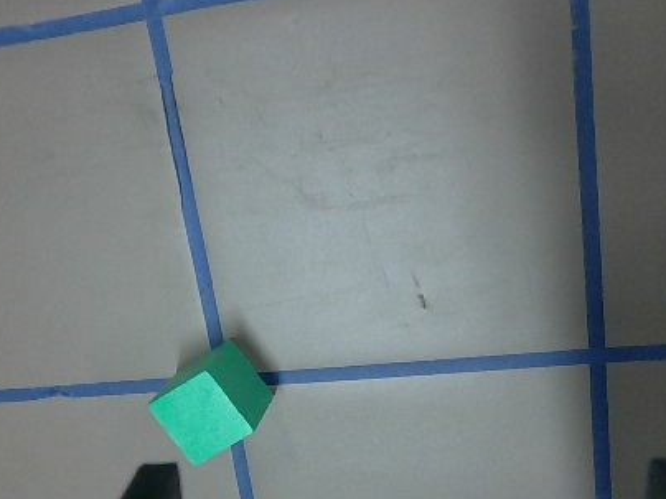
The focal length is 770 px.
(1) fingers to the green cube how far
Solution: about 31.5 cm
